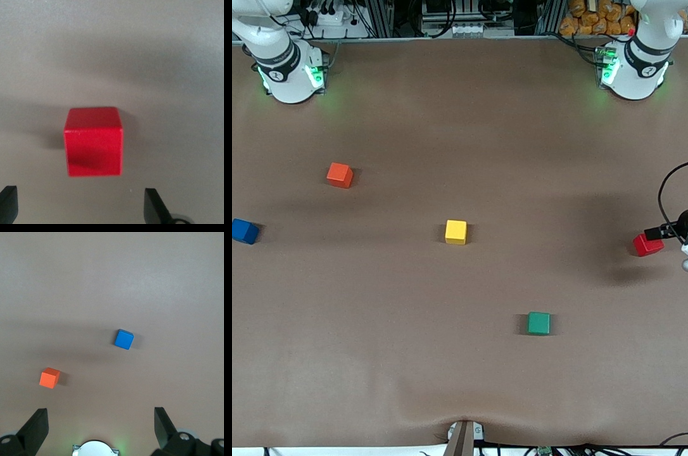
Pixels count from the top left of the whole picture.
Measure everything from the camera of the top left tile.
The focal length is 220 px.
Prompt: Do you know how far the fingertips are from the red block near (x=93, y=142)? Round it.
Response: Estimated at 0.05 m.

